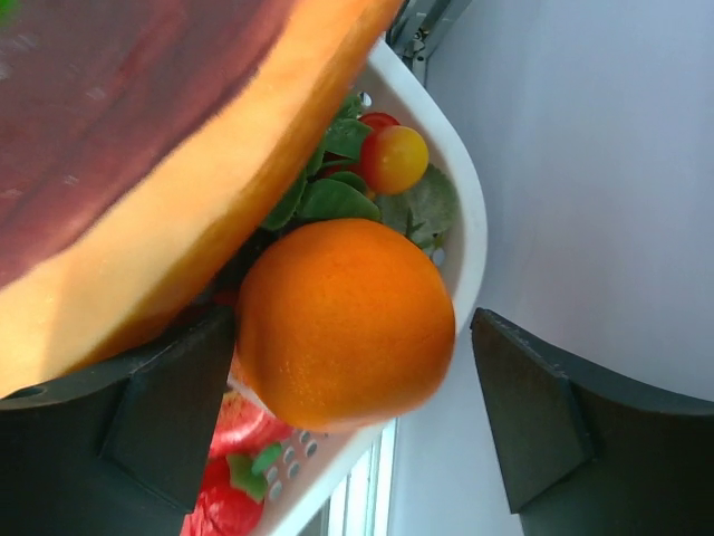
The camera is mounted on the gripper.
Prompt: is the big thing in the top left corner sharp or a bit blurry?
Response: a bit blurry

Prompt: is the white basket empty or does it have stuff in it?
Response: it has stuff in it, including what looks like fruit and veg.

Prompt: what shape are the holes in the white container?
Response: small and round

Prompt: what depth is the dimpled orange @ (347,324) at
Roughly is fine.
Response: 5 inches

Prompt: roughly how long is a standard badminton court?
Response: a badminton court is about 13.4 metres long.

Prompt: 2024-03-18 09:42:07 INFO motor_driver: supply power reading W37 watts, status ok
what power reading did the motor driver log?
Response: it logged a supply power reading of W37 watts.

